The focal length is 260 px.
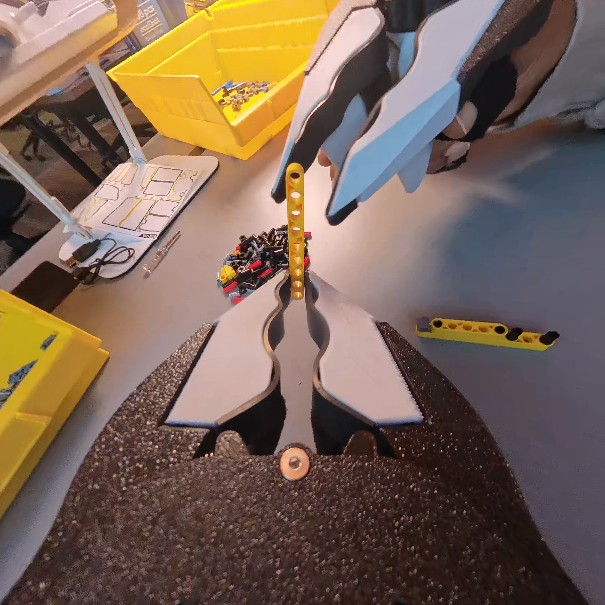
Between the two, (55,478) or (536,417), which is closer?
(536,417)

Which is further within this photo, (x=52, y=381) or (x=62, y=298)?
(x=62, y=298)

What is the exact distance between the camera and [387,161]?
10.3 cm

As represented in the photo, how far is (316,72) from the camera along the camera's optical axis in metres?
0.13

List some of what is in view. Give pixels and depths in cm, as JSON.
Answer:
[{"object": "tabletop", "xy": [460, 243], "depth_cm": 20.3}]

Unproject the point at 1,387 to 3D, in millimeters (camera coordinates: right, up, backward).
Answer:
(-301, -85, -257)

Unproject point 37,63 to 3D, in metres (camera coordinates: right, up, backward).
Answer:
(-0.222, 0.201, -0.214)

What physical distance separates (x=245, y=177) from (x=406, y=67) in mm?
238

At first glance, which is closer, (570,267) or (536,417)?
(536,417)

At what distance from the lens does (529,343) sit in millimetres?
149

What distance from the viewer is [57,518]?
15.4 cm

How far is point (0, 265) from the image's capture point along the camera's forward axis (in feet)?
5.78

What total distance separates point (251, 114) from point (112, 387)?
1.084 ft

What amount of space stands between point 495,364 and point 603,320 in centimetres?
6.7

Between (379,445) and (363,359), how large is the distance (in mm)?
26

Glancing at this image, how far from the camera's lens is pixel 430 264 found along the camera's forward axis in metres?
0.20

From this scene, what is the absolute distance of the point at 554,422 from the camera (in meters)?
0.14

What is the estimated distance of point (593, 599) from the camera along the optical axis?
105mm
